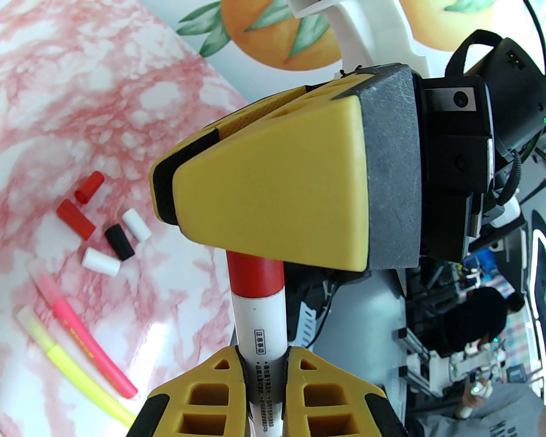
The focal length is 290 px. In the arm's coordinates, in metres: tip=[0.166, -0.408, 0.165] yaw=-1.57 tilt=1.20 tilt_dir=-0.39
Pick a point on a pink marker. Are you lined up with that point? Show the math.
Pink marker: pixel (63, 311)
Where the gripper would land if lowered vertically: (110, 356)
Error right in the picture ≈ -0.047 m
Error up in the picture ≈ 0.023 m
Picture right, in the arm's axes = (cos(yaw), sin(yaw)) = (cos(-1.57), sin(-1.57)) = (0.001, -1.000)
Picture up, in the arm's axes = (-sin(yaw), cos(yaw)) = (1.000, 0.001)
Move = error right * picture right + error up * picture up = -0.047 * (0.001, -1.000) + 0.023 * (1.000, 0.001) = (0.023, 0.047) m
Target = tip + move = (0.166, -0.408) + (0.023, 0.047) = (0.189, -0.361) m
Distance to move = sqrt(0.023^2 + 0.047^2) = 0.052 m
Lined up (within 0.02 m)? 0.052 >= 0.02, so no
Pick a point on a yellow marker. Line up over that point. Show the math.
Yellow marker: pixel (80, 378)
Where the gripper would land if lowered vertically: (110, 356)
Error right in the picture ≈ -0.028 m
Error up in the picture ≈ -0.025 m
Picture right, in the arm's axes = (cos(yaw), sin(yaw)) = (cos(-1.57), sin(-1.57)) = (0.001, -1.000)
Picture up, in the arm's axes = (-sin(yaw), cos(yaw)) = (1.000, 0.001)
Move = error right * picture right + error up * picture up = -0.028 * (0.001, -1.000) + (-0.025) * (1.000, 0.001) = (-0.025, 0.028) m
Target = tip + move = (0.166, -0.408) + (-0.025, 0.028) = (0.141, -0.380) m
Distance to move = sqrt((-0.025)^2 + 0.028^2) = 0.038 m
Lined up before moving (within 0.02 m)? 0.038 >= 0.02, so no
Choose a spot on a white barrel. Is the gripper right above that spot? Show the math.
White barrel: pixel (97, 261)
Where the gripper would land if lowered vertically: (110, 356)
Error right in the picture ≈ -0.027 m
Error up in the picture ≈ 0.071 m
Picture right, in the arm's axes = (cos(yaw), sin(yaw)) = (cos(-1.57), sin(-1.57)) = (0.001, -1.000)
Picture up, in the arm's axes = (-sin(yaw), cos(yaw)) = (1.000, 0.001)
Move = error right * picture right + error up * picture up = -0.027 * (0.001, -1.000) + 0.071 * (1.000, 0.001) = (0.071, 0.027) m
Target = tip + move = (0.166, -0.408) + (0.071, 0.027) = (0.237, -0.381) m
Distance to move = sqrt(0.071^2 + 0.027^2) = 0.076 m
Lined up (within 0.02 m)? 0.076 >= 0.02, so no
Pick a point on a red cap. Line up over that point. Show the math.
Red cap: pixel (90, 185)
Where the gripper would land if lowered vertically: (110, 356)
Error right in the picture ≈ -0.054 m
Error up in the picture ≈ 0.133 m
Picture right, in the arm's axes = (cos(yaw), sin(yaw)) = (cos(-1.57), sin(-1.57)) = (0.001, -1.000)
Picture up, in the arm's axes = (-sin(yaw), cos(yaw)) = (1.000, 0.001)
Move = error right * picture right + error up * picture up = -0.054 * (0.001, -1.000) + 0.133 * (1.000, 0.001) = (0.133, 0.054) m
Target = tip + move = (0.166, -0.408) + (0.133, 0.054) = (0.299, -0.354) m
Distance to move = sqrt(0.133^2 + 0.054^2) = 0.144 m
Lined up before moving (within 0.02 m)? 0.144 >= 0.02, so no
